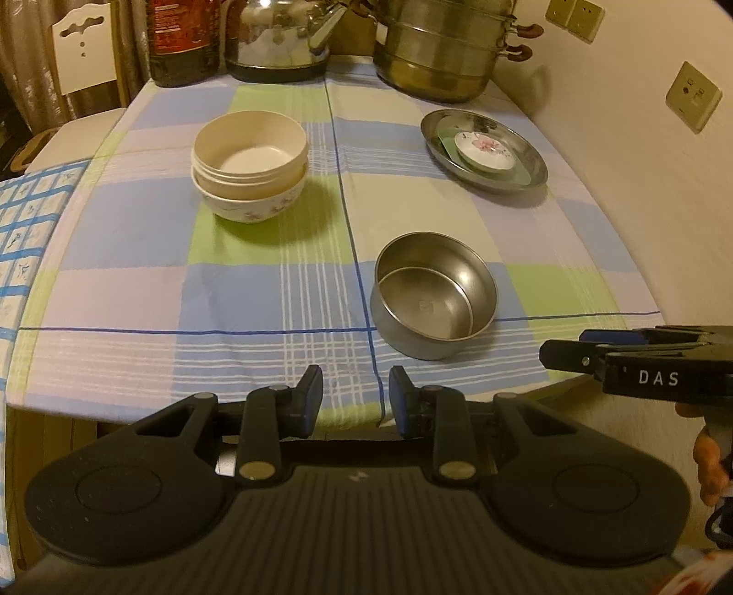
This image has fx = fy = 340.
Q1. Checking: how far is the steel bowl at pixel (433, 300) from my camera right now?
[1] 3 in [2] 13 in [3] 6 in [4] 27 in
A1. 2

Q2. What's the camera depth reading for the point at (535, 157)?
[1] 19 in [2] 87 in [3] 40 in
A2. 1

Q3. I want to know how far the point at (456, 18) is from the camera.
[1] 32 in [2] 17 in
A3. 2

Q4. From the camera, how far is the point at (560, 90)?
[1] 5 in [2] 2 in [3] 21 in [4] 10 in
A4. 3

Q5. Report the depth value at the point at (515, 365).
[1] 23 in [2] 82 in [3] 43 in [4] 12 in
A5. 4

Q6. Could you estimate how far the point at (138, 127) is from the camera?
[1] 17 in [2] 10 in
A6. 1

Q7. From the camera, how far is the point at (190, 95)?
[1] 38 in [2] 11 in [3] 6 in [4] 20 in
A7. 4

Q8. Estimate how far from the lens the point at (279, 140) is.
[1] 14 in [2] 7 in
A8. 1

